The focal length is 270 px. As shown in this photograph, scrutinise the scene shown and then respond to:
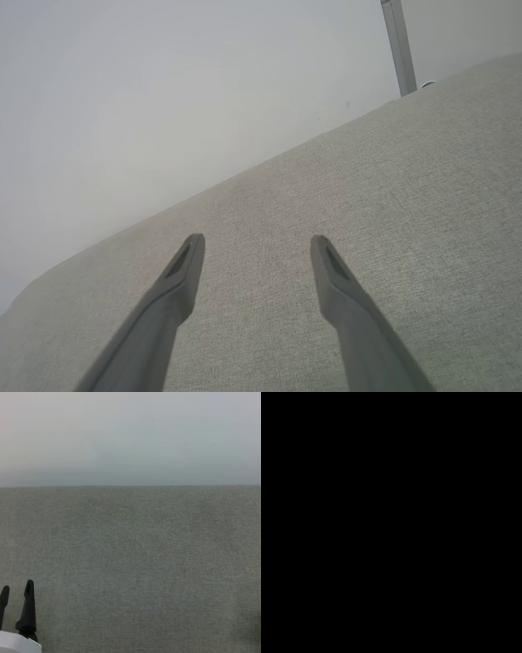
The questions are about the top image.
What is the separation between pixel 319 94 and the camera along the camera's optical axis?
53.9cm

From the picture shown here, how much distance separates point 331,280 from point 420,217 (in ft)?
0.532

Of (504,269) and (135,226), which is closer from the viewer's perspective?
(504,269)

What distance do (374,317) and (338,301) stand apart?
0.44 inches

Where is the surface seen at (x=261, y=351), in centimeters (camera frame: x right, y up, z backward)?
(0.1, -11.1, -19.3)

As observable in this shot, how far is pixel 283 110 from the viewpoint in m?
0.554

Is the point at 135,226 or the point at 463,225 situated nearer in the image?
the point at 463,225

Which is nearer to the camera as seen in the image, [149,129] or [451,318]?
[451,318]

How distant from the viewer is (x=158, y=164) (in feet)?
1.993

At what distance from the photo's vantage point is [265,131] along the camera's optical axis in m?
0.577

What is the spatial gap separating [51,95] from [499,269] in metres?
0.701

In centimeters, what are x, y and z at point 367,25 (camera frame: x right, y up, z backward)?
(18.9, 30.3, -47.7)

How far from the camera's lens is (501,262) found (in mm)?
166

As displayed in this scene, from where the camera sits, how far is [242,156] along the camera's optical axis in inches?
23.95

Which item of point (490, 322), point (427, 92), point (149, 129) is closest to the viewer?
point (490, 322)

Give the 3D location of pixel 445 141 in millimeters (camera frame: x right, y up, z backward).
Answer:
(179, 53, -263)

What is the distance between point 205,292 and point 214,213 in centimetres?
12.5

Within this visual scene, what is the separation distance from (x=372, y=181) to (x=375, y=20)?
1.229 ft

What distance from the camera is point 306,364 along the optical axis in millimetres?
173

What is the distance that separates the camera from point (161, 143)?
0.581 meters

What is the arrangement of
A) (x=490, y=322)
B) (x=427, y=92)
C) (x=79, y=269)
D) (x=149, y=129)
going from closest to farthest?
1. (x=490, y=322)
2. (x=427, y=92)
3. (x=79, y=269)
4. (x=149, y=129)

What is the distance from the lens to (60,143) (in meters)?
0.568

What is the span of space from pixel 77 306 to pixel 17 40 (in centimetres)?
48.6
